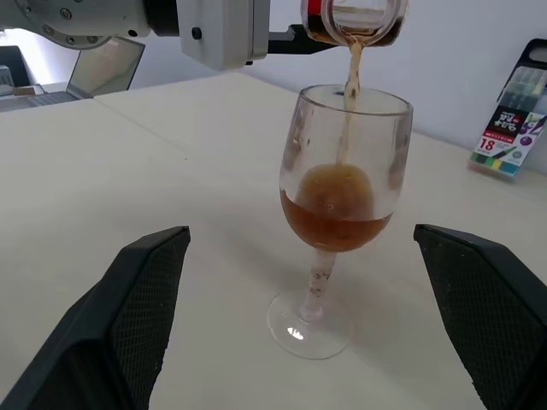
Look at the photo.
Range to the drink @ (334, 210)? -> about 17.2 centimetres
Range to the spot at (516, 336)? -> about 6.2 centimetres
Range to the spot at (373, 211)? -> about 17.4 centimetres
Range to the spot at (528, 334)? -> about 6.0 centimetres
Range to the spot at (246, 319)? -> about 25.1 centimetres
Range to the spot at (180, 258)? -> about 9.6 centimetres
